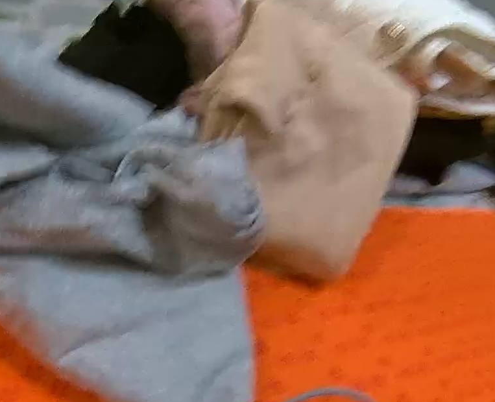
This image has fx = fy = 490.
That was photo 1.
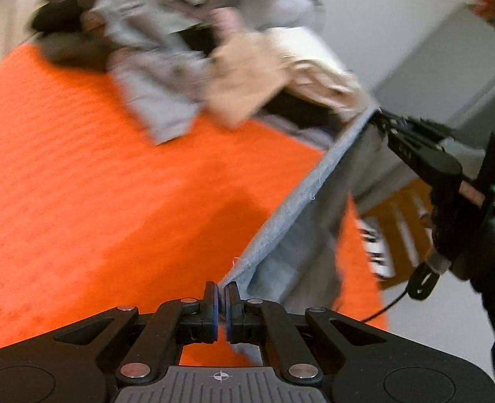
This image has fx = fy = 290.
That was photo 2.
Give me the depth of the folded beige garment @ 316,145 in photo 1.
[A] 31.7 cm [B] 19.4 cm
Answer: [A]
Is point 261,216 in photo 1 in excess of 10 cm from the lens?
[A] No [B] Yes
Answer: [B]
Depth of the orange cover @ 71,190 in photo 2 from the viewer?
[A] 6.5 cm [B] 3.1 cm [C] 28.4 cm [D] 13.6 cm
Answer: [C]
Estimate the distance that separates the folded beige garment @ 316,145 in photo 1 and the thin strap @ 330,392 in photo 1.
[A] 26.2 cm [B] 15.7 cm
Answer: [B]
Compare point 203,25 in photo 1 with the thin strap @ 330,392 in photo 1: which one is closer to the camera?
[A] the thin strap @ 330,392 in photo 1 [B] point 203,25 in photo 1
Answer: [A]
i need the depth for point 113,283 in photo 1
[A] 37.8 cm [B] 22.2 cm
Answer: [B]
